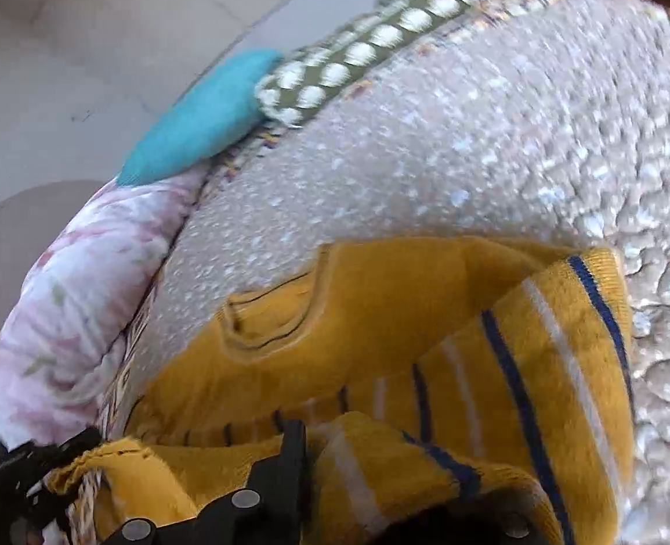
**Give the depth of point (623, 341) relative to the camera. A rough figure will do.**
10 centimetres.

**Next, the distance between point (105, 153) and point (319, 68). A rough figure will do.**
178 centimetres.

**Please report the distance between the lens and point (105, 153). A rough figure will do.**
168 centimetres.

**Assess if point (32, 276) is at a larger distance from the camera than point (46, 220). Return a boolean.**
False

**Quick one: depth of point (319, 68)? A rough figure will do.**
51 centimetres.

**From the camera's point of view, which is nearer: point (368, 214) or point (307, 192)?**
Point (368, 214).

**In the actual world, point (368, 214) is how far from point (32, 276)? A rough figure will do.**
67 centimetres.

